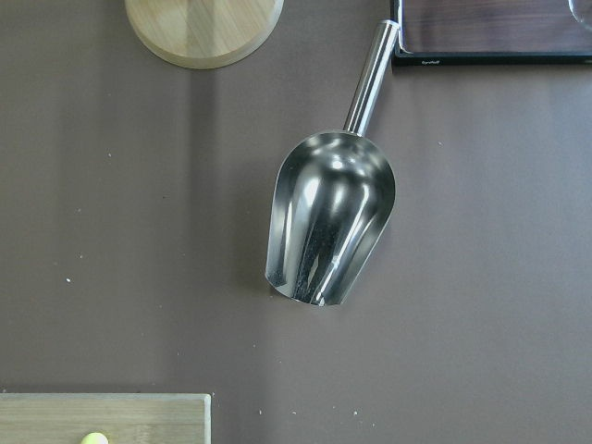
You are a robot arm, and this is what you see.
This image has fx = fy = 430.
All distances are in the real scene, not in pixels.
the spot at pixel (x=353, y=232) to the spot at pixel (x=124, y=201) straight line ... 20.9 centimeters
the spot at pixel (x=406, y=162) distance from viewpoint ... 38.4 centimeters
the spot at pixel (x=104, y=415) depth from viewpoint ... 35.4 centimeters
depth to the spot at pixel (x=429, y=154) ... 38.4 centimeters
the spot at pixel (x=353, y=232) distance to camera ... 35.4 centimeters
